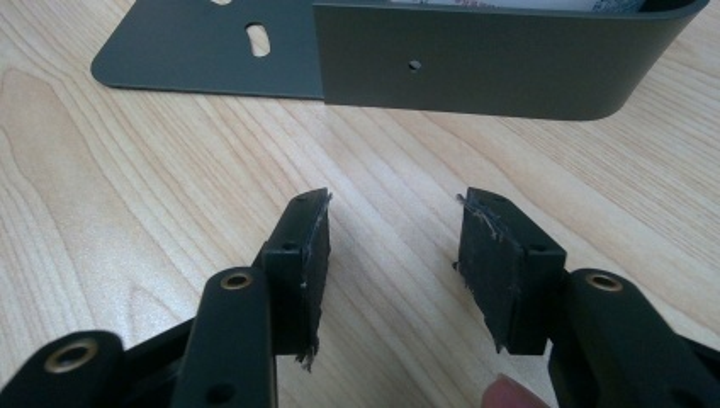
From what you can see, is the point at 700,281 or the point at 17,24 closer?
the point at 700,281

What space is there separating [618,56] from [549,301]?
0.09 meters

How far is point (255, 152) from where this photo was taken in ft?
0.43

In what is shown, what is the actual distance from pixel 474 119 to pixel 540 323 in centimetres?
8.9

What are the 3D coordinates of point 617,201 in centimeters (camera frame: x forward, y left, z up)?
(12.0, -8.5, 0.1)

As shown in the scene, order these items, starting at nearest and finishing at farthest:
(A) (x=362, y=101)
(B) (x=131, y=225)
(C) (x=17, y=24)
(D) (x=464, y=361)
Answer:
(D) (x=464, y=361)
(B) (x=131, y=225)
(A) (x=362, y=101)
(C) (x=17, y=24)

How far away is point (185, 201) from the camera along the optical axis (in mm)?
122

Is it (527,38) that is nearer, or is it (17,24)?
(527,38)

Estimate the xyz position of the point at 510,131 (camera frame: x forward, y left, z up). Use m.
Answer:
(0.136, -0.056, 0.026)

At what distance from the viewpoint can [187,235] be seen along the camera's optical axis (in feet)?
0.38

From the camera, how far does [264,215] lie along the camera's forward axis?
0.392 ft

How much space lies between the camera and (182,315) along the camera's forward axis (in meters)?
0.10

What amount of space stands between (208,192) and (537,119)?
12.2 centimetres

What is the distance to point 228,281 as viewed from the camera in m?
0.06

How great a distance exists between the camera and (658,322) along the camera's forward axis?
0.05 meters

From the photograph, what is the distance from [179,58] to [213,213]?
80mm

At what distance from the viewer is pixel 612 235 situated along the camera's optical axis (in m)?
0.11
